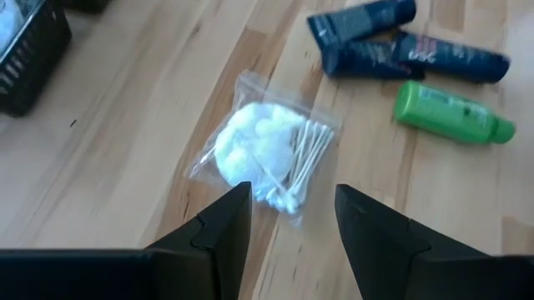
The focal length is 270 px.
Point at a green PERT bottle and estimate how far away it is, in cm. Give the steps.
Pixel: (438, 112)
Opposite edges: (397, 98), (512, 136)
Span in the image = √((512 - 397)² + (136 - 98)²) = 121 px
Real span ≈ 10.3 cm
Depth = focal length · real span / span in the image = 270 · 10.3 / 121 = 23.0 cm
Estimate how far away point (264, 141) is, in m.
0.198
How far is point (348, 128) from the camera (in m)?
0.240
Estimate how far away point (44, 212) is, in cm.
18.9
